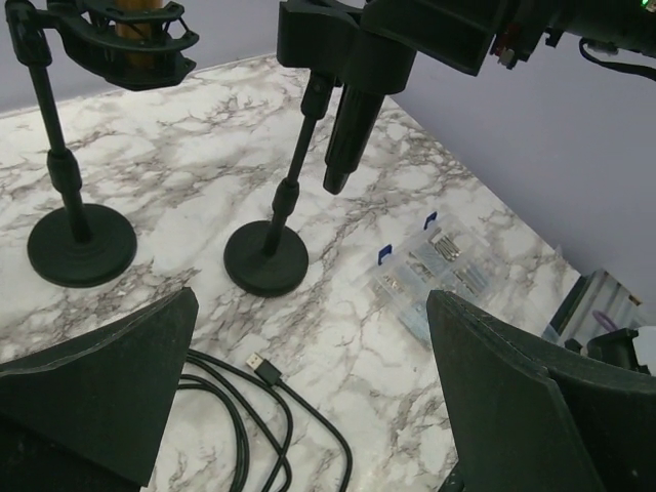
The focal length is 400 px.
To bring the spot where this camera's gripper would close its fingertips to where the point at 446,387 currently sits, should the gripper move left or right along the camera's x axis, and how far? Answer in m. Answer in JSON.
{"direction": "right", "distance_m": 0.043}

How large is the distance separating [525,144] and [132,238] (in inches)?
26.68

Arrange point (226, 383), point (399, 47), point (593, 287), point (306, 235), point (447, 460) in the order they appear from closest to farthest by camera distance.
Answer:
1. point (399, 47)
2. point (226, 383)
3. point (447, 460)
4. point (306, 235)
5. point (593, 287)

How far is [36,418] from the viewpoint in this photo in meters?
0.068

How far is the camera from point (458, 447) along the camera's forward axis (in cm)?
11.6

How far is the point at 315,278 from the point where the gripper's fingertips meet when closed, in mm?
400

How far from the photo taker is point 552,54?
2.120ft

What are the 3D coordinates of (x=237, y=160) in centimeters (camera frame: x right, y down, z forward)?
(-14.3, -13.9, 61.5)

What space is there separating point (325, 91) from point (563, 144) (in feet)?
1.852

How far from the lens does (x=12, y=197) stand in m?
0.472

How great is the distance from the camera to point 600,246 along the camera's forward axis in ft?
2.413

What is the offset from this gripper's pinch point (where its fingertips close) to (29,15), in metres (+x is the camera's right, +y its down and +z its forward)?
(-0.187, -0.170, 0.107)

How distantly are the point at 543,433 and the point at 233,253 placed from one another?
1.535ft

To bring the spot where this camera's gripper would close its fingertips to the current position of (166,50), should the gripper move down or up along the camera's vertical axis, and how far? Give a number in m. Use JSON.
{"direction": "up", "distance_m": 0.157}

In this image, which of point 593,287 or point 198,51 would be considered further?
point 593,287

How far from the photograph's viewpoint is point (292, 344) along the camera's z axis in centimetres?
48.7

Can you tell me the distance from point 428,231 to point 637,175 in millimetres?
350

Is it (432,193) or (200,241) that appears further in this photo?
(432,193)

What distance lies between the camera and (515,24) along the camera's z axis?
21.2 cm

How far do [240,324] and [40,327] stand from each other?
20.4 cm

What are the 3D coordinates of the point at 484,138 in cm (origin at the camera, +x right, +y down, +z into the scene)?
(30.3, -22.1, 78.7)

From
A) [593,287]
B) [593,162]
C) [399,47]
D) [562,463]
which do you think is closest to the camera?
[562,463]

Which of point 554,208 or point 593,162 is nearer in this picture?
point 593,162

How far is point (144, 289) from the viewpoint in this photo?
46.4 centimetres

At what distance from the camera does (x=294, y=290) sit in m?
0.527

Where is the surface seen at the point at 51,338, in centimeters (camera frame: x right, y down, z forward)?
(-28.6, 9.0, 40.6)

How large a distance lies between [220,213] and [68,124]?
0.247 m
